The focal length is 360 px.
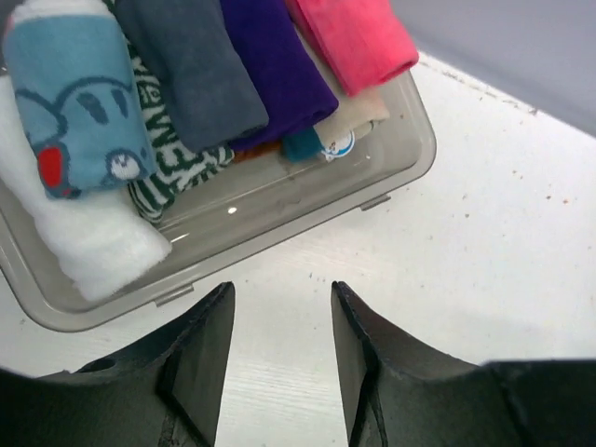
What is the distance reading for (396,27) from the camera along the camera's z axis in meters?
0.338

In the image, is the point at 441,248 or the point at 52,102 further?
the point at 441,248

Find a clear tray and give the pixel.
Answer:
(424, 153)

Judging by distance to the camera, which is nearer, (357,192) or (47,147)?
(47,147)

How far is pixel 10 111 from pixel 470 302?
0.552m

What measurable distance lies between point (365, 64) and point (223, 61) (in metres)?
0.133

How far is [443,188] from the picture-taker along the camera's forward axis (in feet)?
1.669

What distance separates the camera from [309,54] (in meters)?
0.359

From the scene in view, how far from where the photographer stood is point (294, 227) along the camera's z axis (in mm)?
437

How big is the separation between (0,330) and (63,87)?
259mm

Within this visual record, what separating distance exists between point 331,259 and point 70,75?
0.319 metres

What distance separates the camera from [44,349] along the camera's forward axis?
357 millimetres

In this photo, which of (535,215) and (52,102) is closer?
(52,102)

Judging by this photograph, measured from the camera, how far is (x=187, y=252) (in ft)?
1.321

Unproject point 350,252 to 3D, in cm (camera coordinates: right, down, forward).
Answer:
(5.9, 3.3, 46.1)

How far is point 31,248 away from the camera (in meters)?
0.292

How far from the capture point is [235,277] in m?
0.417

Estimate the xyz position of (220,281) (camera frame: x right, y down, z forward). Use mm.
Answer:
(-95, 63, 413)
